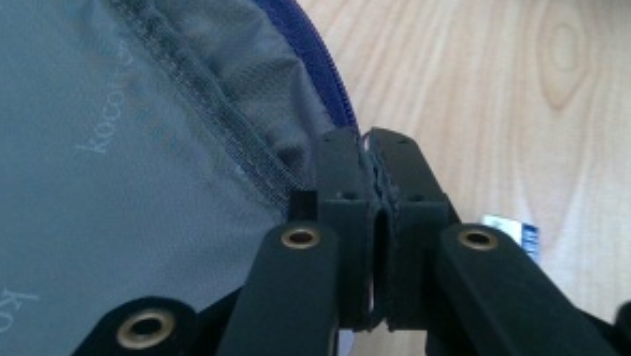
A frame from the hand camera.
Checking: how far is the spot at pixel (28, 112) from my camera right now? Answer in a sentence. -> Along the camera's viewing axis, the spot at pixel (28, 112) is 0.141 m out.
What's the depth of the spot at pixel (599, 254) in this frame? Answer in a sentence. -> The spot at pixel (599, 254) has a depth from the camera of 0.145 m.
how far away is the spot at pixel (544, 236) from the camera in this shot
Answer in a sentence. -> The spot at pixel (544, 236) is at a depth of 0.145 m.
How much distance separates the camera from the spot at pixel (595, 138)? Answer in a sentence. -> Relative to the camera, the spot at pixel (595, 138) sits at a depth of 0.164 m.
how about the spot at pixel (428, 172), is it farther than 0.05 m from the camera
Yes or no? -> Yes
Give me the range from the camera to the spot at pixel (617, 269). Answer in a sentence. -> The camera sees the spot at pixel (617, 269) at a depth of 0.143 m.
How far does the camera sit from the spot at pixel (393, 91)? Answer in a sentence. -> From where the picture was taken, the spot at pixel (393, 91) is about 0.163 m away.
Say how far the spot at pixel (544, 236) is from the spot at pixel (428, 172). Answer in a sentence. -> The segment joining the spot at pixel (544, 236) and the spot at pixel (428, 172) has a length of 0.075 m.
